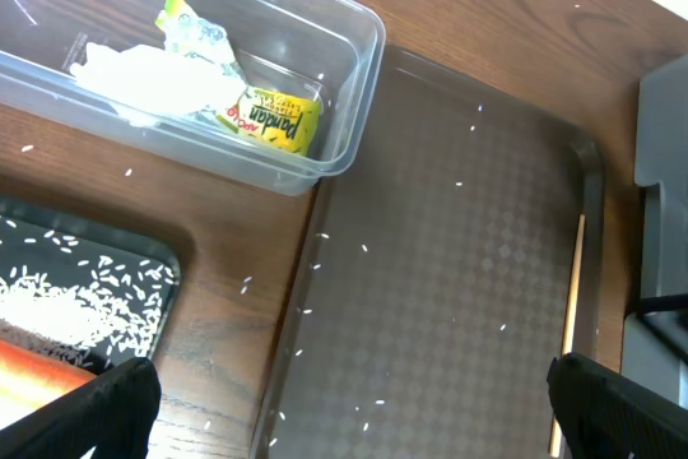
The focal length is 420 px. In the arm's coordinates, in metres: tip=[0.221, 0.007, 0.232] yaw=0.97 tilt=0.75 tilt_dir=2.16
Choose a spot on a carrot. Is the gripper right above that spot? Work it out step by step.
Carrot: pixel (23, 375)
Where the gripper would land: (252, 340)
Offset right in the picture ~ -0.136 m
Offset up in the picture ~ -0.021 m
Picture right, in the arm's axes = (cos(yaw), sin(yaw)) = (cos(0.97), sin(0.97)) = (0.565, 0.825)
Picture up, in the arm's axes = (-sin(yaw), cos(yaw)) = (-0.825, 0.565)
Move = offset right * picture right + offset up * picture up = -0.136 * (0.565, 0.825) + (-0.021) * (-0.825, 0.565) = (-0.060, -0.124) m
Goal = tip + move = (0.221, 0.007) + (-0.060, -0.124) = (0.161, -0.117) m
Distance to move = sqrt((-0.060)**2 + (-0.124)**2) = 0.138 m
Lined up (within 0.02 m)? 0.138 >= 0.02, so no
